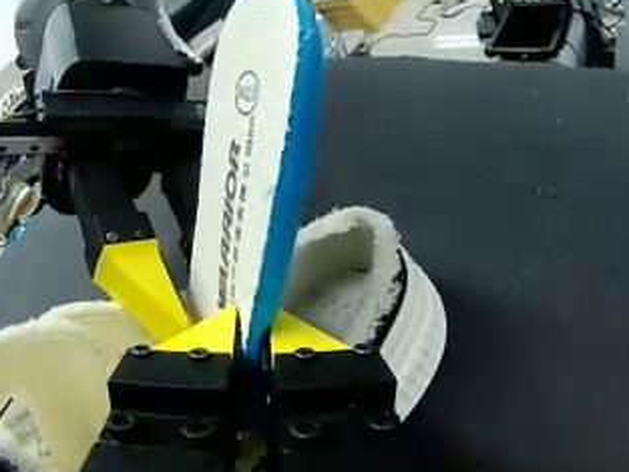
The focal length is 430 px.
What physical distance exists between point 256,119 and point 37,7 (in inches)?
7.56

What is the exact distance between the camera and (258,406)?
0.337ft

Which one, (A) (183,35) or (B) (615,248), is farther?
(A) (183,35)

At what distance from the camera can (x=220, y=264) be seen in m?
0.114

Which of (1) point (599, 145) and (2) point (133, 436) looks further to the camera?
(1) point (599, 145)

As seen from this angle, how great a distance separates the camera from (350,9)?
6.437 ft

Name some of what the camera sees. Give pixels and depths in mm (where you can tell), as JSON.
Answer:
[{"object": "insole", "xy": [256, 147], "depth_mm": 98}, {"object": "fleece-lined shoe", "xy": [382, 288]}]

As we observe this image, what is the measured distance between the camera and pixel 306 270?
0.465 feet

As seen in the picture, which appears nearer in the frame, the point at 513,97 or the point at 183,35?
the point at 513,97

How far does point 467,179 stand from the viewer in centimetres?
21.2

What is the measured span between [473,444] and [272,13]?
0.508 feet

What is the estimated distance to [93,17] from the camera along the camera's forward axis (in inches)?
6.68

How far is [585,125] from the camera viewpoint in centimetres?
18.7

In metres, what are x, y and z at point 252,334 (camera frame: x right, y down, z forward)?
(-0.015, 0.025, 0.104)

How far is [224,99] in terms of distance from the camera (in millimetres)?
109

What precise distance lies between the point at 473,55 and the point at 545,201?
5.326 feet

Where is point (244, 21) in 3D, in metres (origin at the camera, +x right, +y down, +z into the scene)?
(-0.018, -0.057, 0.101)

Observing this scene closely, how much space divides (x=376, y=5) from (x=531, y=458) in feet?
7.532
